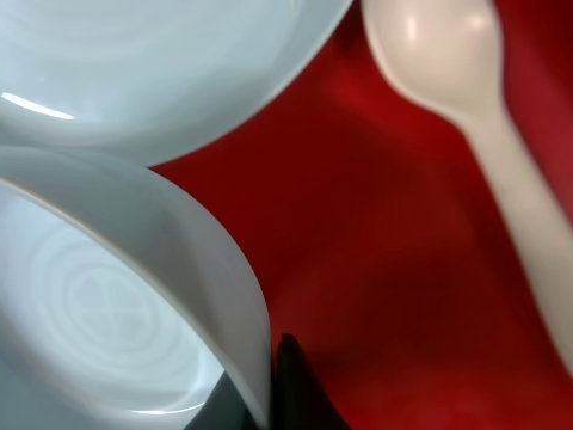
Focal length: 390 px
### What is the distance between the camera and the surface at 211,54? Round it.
Close to 5 inches.

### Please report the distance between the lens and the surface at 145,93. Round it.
I'd estimate 5 inches.

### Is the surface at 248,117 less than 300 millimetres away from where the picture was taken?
Yes

